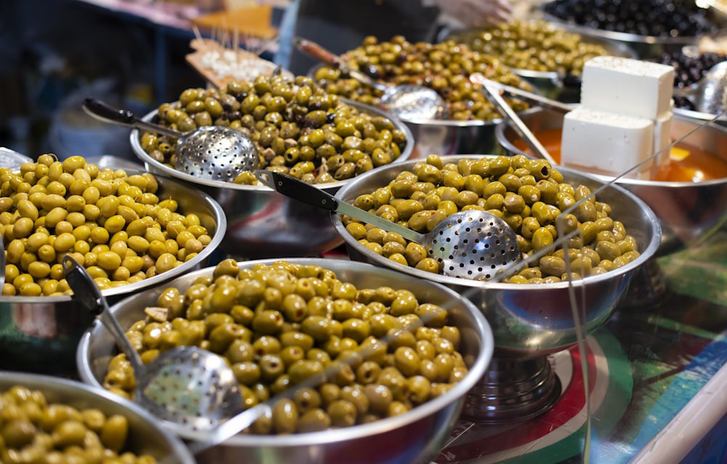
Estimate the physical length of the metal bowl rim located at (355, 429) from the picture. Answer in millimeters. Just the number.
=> 350
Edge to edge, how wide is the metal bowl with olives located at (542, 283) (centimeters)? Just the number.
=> 31.0
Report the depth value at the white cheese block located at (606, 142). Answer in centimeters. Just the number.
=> 155.2
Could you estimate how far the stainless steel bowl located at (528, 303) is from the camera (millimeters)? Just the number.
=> 1137
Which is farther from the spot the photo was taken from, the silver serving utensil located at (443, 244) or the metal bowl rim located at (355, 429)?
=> silver serving utensil
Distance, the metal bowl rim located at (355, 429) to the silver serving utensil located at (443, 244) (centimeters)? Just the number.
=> 32.9
